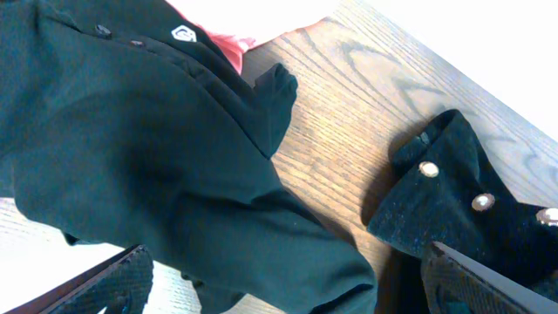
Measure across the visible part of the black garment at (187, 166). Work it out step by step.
Physical size: about 22.9 cm
Edge pixels: (187, 23), (187, 276)
Apparent size = 276 - 23 = 253 px
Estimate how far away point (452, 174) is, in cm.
39.6
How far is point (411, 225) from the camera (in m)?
0.359
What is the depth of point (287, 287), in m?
0.274
